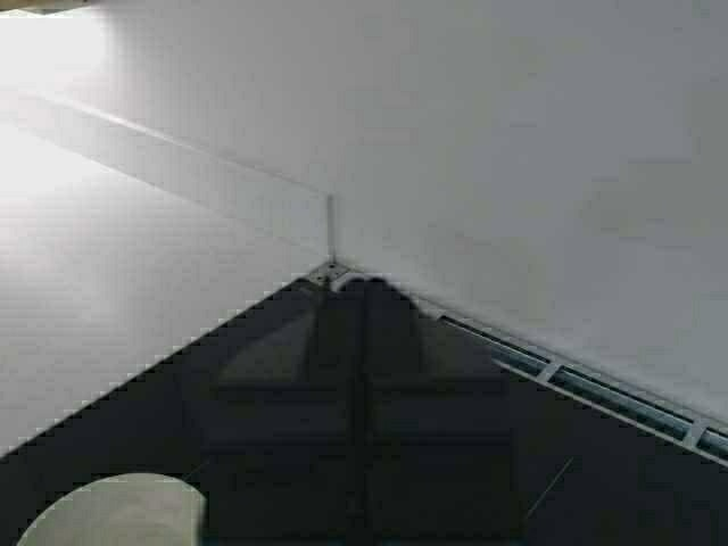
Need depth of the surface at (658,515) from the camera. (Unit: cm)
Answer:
67.4 centimeters
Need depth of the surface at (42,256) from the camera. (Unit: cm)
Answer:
107.9 centimeters
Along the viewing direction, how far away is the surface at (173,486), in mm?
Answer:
652 millimeters
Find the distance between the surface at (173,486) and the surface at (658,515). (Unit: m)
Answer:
0.443 meters
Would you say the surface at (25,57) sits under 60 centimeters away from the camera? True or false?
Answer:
False
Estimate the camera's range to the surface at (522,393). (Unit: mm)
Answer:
822 millimeters
